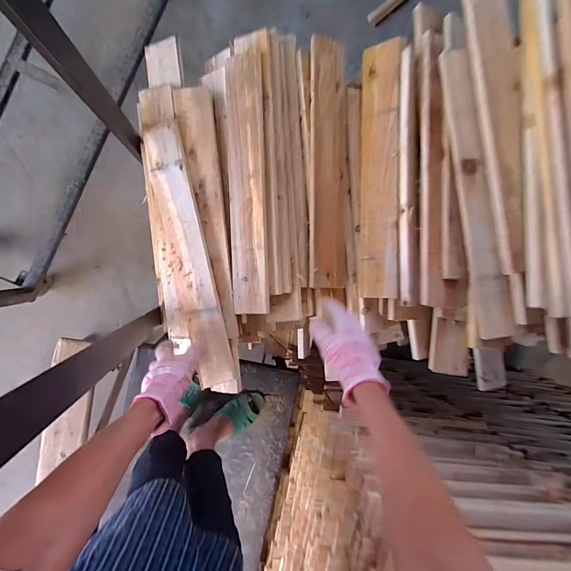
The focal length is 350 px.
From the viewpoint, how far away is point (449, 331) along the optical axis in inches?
27.21

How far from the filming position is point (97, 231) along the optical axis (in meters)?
1.54

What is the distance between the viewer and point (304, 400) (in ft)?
3.52

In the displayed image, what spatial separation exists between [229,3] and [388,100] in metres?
1.38

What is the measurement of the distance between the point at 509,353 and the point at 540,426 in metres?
1.00

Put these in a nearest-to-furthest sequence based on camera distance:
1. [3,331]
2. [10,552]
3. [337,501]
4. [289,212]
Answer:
1. [10,552]
2. [289,212]
3. [337,501]
4. [3,331]

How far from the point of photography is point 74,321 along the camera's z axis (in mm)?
1577

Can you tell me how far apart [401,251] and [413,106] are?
284 millimetres

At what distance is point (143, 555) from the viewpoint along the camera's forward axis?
1.618 ft

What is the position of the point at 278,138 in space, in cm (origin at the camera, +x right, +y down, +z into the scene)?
(-1.4, -27.4, 64.7)

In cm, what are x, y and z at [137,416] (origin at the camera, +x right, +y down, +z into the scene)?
(-19.4, 17.2, 45.3)

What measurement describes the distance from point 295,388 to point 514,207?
0.75m

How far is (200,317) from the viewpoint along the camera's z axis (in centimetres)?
65.8

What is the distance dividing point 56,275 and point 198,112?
1242 mm

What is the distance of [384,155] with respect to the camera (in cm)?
66.5

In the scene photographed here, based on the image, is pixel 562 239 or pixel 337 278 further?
pixel 337 278

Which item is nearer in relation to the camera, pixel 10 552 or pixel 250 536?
pixel 10 552

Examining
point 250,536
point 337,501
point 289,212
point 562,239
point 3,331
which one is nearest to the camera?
point 562,239

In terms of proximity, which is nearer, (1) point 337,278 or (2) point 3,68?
(1) point 337,278

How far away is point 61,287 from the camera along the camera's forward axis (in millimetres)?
1541

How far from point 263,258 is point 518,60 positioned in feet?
1.71

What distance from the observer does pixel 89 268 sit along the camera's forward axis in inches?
61.41

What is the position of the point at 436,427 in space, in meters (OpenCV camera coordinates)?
(0.402, 0.378, 0.918)
